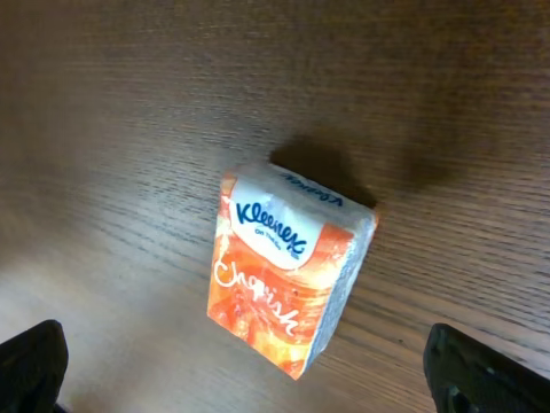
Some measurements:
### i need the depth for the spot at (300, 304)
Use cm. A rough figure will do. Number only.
13

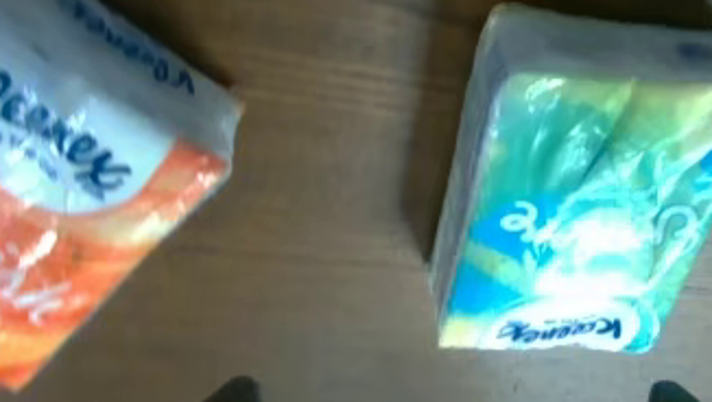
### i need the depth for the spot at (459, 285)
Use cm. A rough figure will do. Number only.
14

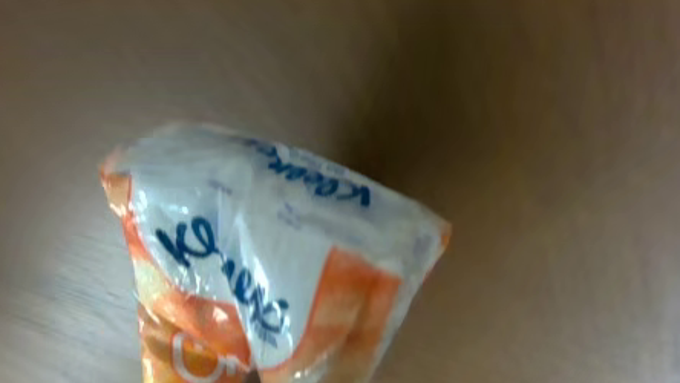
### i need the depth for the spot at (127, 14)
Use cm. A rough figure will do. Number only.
13

